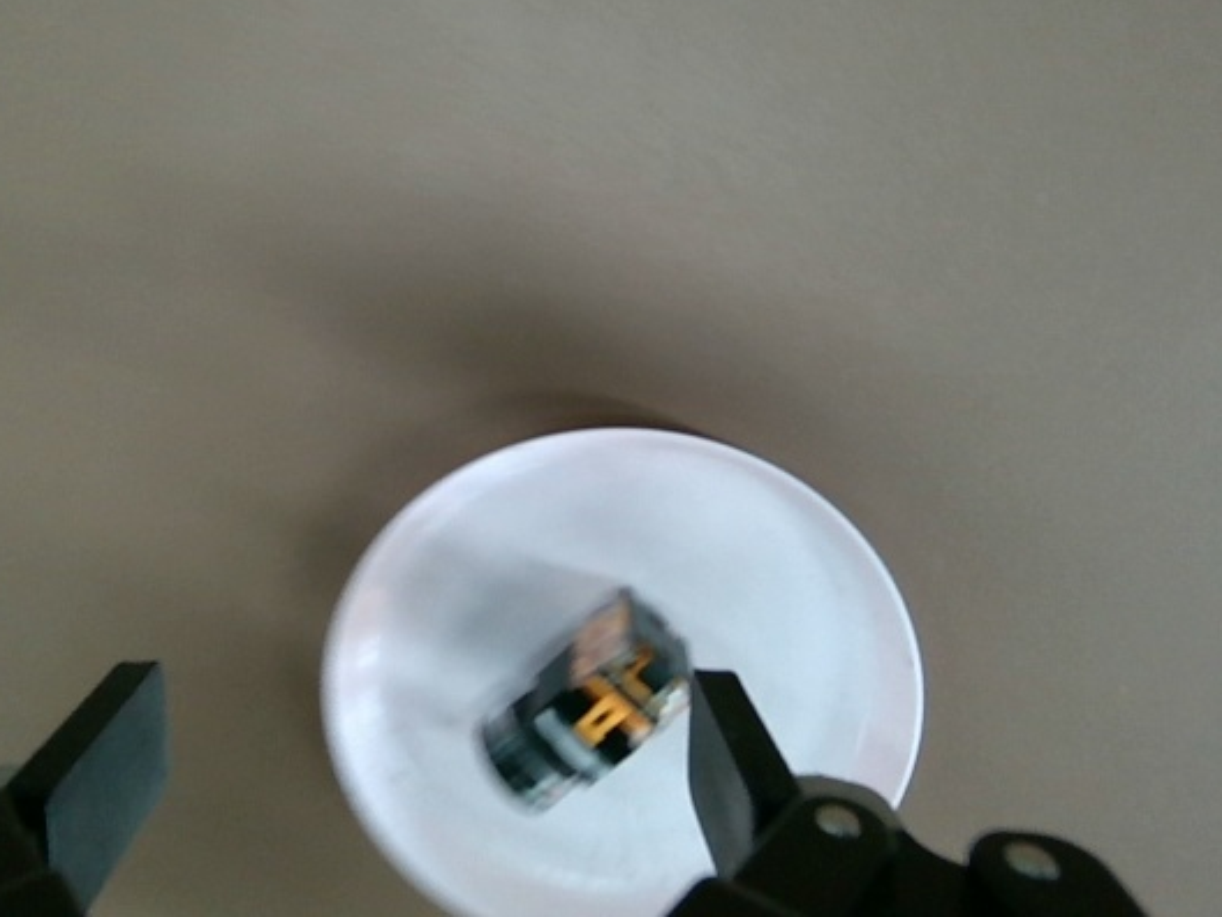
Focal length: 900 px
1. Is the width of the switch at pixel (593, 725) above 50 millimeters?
no
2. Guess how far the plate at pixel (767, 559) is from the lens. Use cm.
27.7
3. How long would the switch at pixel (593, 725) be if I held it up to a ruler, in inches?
2.7
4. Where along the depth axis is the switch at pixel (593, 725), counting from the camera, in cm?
26.3
